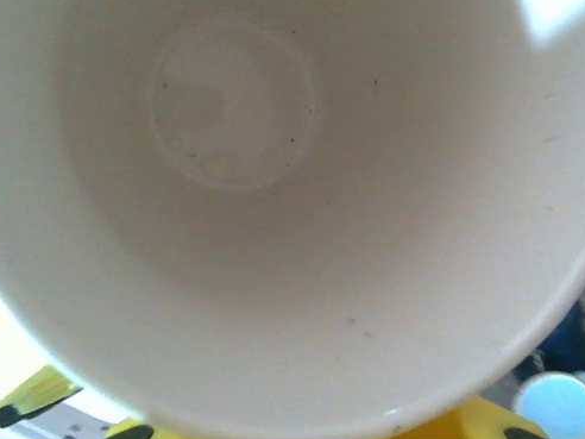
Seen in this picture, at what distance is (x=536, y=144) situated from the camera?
0.072 m

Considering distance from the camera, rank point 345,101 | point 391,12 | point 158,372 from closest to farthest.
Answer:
1. point 158,372
2. point 391,12
3. point 345,101

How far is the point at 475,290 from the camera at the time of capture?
6.8 cm

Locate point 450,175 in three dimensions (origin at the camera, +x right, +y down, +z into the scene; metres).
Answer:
(0.031, -0.009, 0.090)

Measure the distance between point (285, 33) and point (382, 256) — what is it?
0.247 feet

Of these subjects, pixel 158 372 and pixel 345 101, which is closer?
pixel 158 372

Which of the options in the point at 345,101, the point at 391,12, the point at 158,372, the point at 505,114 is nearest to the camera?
the point at 158,372

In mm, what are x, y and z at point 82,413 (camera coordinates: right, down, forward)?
(-207, 192, 482)

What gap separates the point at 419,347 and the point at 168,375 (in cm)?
3.3

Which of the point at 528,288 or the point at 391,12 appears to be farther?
the point at 391,12

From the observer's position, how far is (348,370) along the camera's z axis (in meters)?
0.064

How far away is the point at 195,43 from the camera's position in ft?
0.416

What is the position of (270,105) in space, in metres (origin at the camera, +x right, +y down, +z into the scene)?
(-0.006, -0.034, 0.139)

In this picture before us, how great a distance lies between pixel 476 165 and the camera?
0.084 m

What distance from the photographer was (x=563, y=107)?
6.8 centimetres

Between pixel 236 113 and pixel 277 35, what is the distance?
0.084ft

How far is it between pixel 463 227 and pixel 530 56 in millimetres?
31

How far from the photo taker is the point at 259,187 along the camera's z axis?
14.2 centimetres

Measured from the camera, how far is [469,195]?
8.3 cm

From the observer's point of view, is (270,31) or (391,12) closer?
(391,12)

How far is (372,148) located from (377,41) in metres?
0.026

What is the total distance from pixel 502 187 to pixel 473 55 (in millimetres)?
28

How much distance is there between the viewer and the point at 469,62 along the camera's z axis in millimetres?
88
